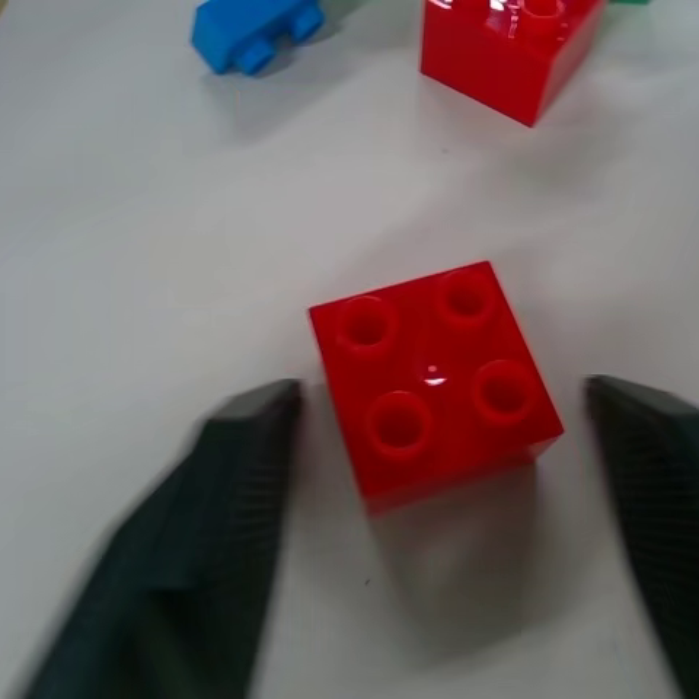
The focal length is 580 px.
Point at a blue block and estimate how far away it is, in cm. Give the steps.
Pixel: (235, 32)
Edges: (192, 37), (309, 37)
Size in pixels = 309 - 192 = 117 px
Real size ≈ 2.7 cm
Distance = focal length · real size / size in pixels = 580 · 2.7 / 117 = 13.4 cm
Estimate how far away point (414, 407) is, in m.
0.09
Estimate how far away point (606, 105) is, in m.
0.14
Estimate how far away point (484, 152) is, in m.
0.13
